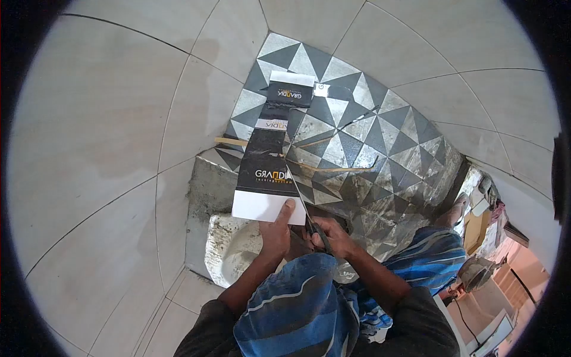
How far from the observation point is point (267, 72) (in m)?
0.57

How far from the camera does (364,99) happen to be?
1.957 ft

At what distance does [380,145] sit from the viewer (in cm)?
65.0

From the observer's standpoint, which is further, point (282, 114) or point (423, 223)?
point (423, 223)

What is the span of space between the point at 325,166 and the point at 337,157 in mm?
57

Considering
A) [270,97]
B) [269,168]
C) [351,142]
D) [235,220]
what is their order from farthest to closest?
[351,142], [270,97], [235,220], [269,168]

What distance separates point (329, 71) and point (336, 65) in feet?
0.12

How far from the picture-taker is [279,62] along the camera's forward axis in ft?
1.85

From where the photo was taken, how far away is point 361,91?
587 millimetres

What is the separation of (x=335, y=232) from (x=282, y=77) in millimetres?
530

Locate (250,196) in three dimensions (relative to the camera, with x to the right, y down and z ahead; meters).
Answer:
(-0.078, 0.036, 0.379)

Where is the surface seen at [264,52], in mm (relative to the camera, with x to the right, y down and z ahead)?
(-84, -466, 550)

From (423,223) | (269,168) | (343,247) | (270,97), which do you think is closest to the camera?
(343,247)

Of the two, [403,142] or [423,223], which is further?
[423,223]

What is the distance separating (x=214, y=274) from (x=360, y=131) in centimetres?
79.9

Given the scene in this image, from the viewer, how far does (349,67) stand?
1.823 feet

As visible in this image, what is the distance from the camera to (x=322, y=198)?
576mm

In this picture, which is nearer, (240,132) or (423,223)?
(240,132)

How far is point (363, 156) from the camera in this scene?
2.194ft

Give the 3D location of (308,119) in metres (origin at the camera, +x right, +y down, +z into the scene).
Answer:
(0.076, -0.217, 0.632)

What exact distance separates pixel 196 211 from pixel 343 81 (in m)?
0.70

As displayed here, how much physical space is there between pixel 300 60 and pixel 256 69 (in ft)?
0.52

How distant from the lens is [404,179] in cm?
69.2
